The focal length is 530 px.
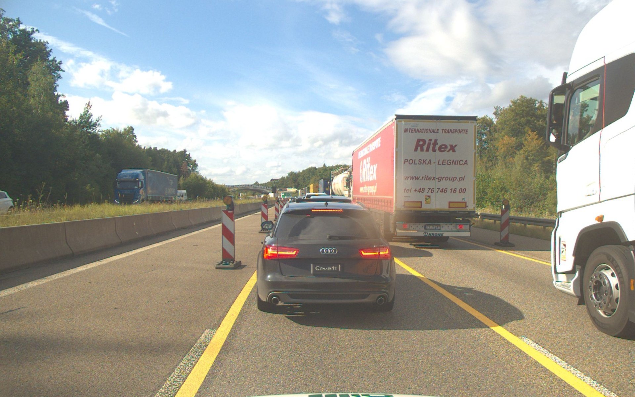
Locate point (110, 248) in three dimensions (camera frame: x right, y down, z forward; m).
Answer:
(-6.19, 1.50, 15.61)

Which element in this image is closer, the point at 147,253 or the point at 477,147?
the point at 147,253

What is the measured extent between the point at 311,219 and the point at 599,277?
3537 mm

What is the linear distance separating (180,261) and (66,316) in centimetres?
595

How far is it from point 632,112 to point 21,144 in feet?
184

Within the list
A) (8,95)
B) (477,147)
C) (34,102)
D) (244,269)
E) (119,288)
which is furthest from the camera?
(34,102)

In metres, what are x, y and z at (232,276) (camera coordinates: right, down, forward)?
(-1.76, 1.52, 10.48)

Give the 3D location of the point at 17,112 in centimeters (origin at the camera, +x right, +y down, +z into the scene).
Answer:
(-3008, -776, 5261)

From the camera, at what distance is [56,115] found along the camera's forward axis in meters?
56.3

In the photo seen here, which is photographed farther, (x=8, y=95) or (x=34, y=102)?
(x=34, y=102)

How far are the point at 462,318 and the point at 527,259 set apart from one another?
7722mm

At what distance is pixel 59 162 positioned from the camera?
5907 centimetres

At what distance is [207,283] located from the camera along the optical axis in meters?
9.53

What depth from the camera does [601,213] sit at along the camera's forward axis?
20.7 ft

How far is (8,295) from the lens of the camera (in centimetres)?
811

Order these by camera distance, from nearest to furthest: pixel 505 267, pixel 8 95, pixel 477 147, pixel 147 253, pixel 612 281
pixel 612 281 < pixel 505 267 < pixel 147 253 < pixel 477 147 < pixel 8 95

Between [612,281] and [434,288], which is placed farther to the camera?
[434,288]

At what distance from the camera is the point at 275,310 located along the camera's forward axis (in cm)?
643

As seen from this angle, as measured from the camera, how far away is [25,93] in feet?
161

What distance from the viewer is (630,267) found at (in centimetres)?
579

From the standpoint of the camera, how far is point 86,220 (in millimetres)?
15418

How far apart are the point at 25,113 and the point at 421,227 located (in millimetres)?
49445

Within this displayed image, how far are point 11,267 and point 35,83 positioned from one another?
5326 cm
